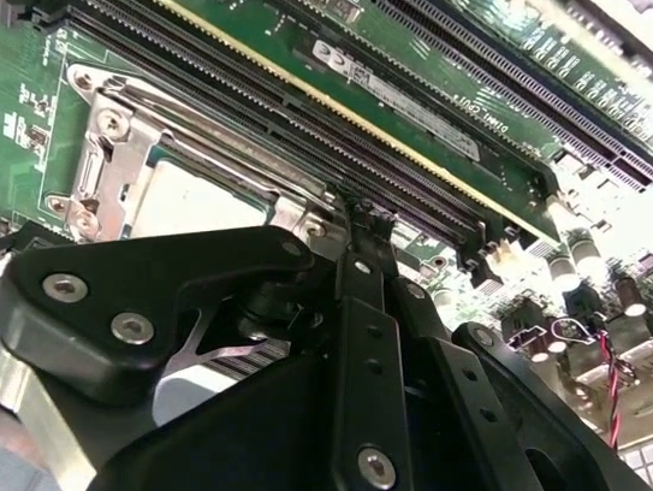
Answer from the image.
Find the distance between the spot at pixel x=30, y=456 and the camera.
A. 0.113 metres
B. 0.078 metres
B

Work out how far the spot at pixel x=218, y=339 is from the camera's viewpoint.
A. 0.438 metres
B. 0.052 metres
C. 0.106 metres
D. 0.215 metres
C

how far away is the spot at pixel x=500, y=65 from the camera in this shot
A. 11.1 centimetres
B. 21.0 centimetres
A

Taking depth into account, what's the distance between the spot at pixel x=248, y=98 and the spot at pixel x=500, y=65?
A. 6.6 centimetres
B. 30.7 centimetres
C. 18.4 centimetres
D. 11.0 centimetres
A

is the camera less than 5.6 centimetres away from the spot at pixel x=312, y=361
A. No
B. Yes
A

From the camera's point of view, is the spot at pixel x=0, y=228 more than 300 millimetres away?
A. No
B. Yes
A

